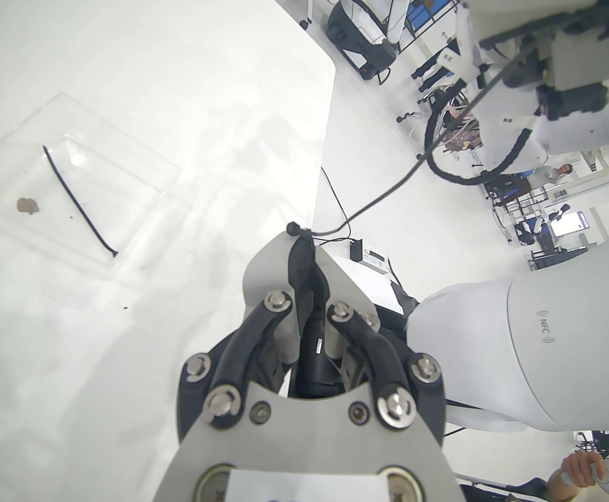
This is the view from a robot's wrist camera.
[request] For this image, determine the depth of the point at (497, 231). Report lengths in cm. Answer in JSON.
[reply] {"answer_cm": 347.9}
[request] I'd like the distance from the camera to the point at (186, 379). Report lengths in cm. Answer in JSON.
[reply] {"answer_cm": 7.0}
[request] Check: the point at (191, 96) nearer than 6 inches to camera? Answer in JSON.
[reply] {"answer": false}
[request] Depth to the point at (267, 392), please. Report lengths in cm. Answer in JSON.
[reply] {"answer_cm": 6.3}
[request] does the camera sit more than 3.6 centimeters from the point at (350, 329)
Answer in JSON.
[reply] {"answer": true}
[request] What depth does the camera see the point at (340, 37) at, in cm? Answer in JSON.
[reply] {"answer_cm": 190.2}
